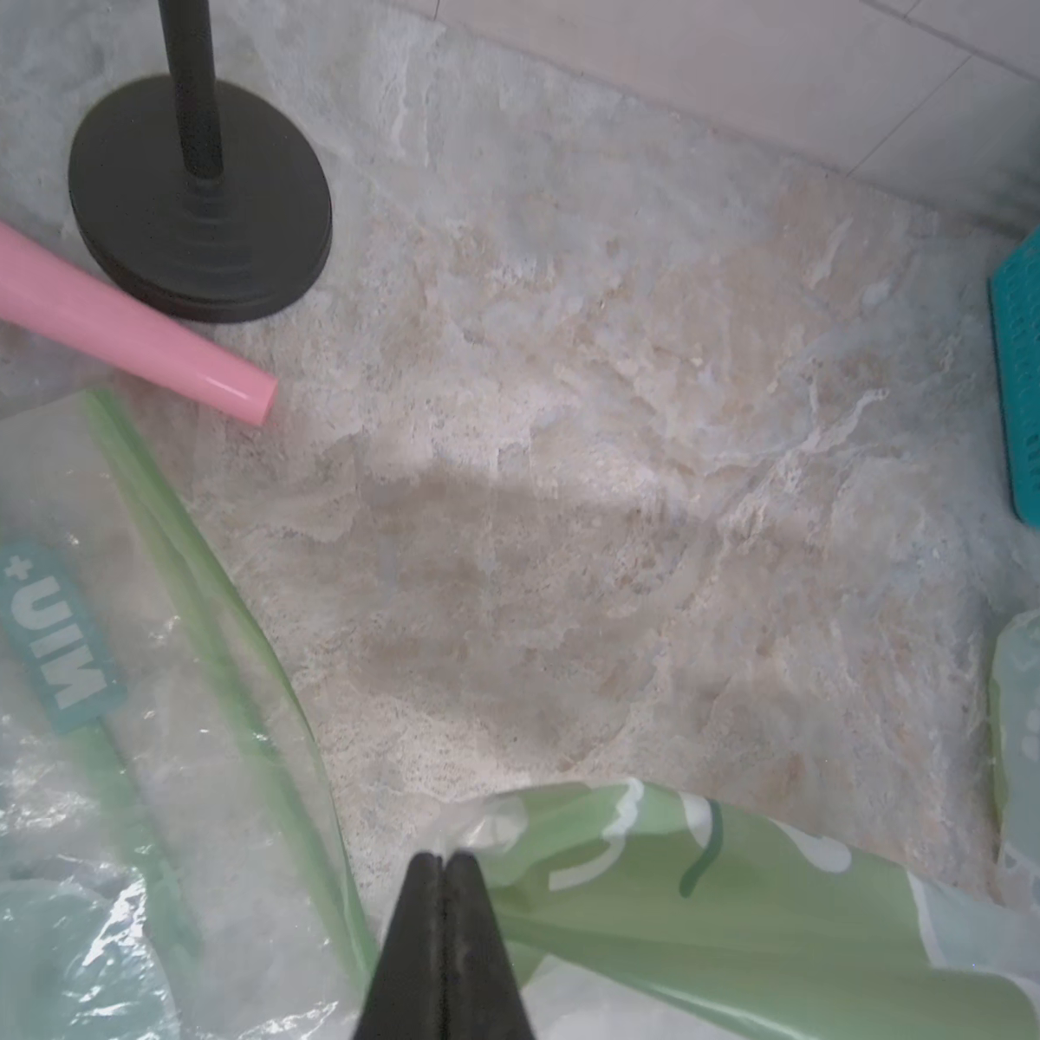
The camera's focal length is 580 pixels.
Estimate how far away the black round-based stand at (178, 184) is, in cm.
26.5
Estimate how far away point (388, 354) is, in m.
0.282
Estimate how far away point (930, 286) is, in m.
0.405
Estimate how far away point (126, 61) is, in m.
0.277
